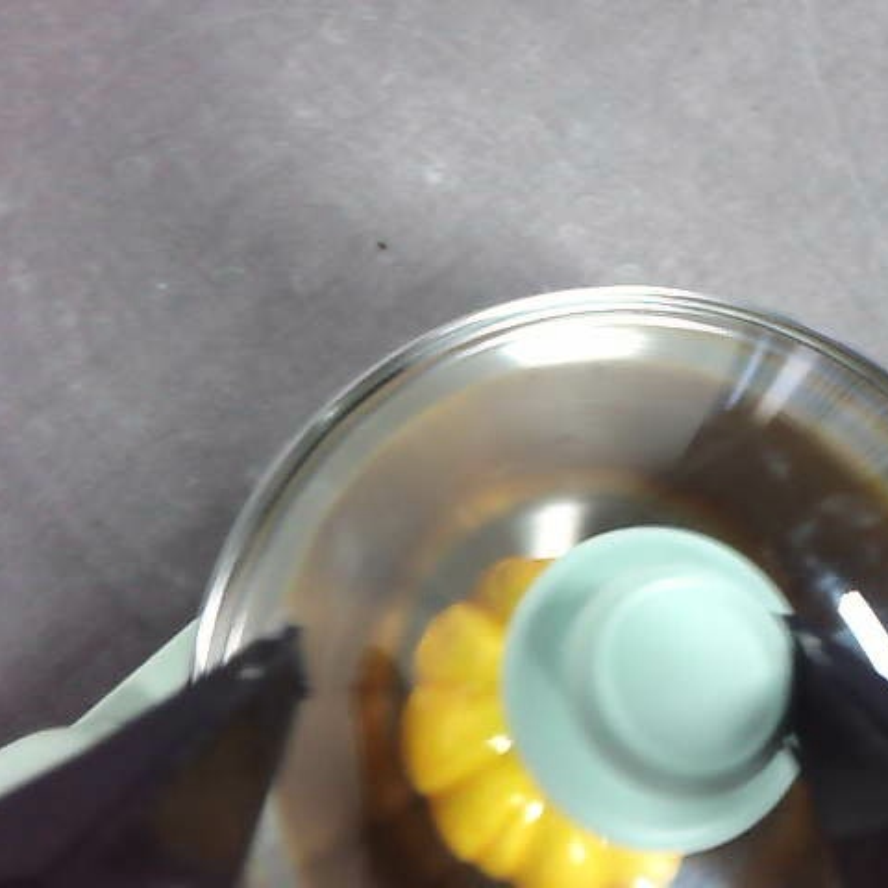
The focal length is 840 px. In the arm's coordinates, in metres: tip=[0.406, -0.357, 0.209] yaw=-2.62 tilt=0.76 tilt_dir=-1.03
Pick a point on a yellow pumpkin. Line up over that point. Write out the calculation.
Yellow pumpkin: at (461, 742)
Where the gripper would land: (546, 651)
Offset right in the image ≈ -0.019 m
Offset up in the image ≈ -0.010 m
Image right, in the arm's axes = (cos(yaw), sin(yaw)) = (cos(-2.62), sin(-2.62)) = (-0.867, -0.498)
Image up, in the arm's axes = (-sin(yaw), cos(yaw)) = (0.498, -0.867)
Move = offset right · image right + offset up · image up = -0.019 · (-0.867, -0.498) + (-0.010) · (0.498, -0.867) = (0.011, 0.018) m
Target = tip + move = (0.406, -0.357) + (0.011, 0.018) = (0.417, -0.339) m
Distance to move = √(0.011² + 0.018²) = 0.021 m
Already lined up (within 0.02 m)? 0.021 ≥ 0.02, so no
